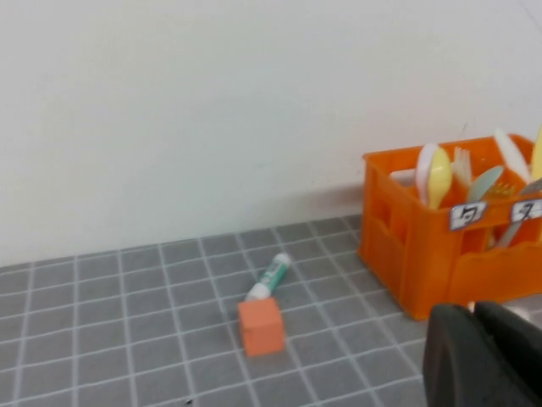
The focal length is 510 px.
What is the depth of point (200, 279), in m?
0.59
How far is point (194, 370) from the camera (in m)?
0.47
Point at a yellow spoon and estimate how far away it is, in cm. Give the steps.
Pixel: (439, 182)
Endpoints: (428, 178), (451, 178)
Apparent size = 451 - 428 = 23 px
Actual size ≈ 2.3 cm
Distance from the camera = focal length × actual size / apparent size = 510 × 2.3 / 23 = 51.0 cm
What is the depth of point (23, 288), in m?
0.58
